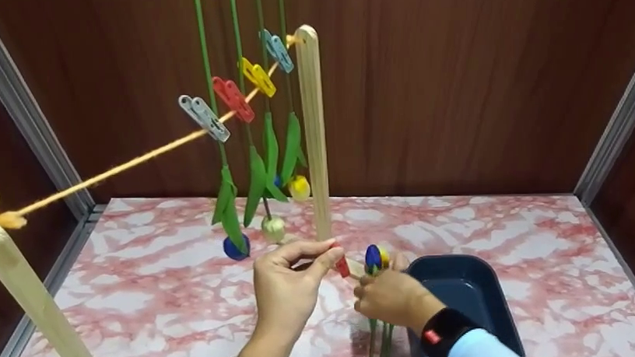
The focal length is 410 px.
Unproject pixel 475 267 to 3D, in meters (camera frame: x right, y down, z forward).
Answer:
(0.290, 0.162, 0.714)

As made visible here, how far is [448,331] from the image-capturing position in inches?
18.09

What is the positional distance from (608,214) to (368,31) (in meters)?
0.71

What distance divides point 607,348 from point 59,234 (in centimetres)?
110.6

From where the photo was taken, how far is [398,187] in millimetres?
991

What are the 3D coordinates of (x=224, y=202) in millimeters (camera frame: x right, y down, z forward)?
(-104, 28, 485)

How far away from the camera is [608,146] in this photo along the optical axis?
87.5 cm

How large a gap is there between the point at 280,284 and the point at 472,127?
621 millimetres

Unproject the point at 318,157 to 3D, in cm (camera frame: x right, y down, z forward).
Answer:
(0.4, -3.1, 63.2)

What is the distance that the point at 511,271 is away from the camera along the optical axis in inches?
30.44

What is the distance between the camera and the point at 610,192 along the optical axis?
2.957ft

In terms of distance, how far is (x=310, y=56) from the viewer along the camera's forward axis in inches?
20.68

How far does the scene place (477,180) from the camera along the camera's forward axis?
974 mm

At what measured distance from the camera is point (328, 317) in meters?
0.72

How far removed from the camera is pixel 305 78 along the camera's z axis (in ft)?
1.80
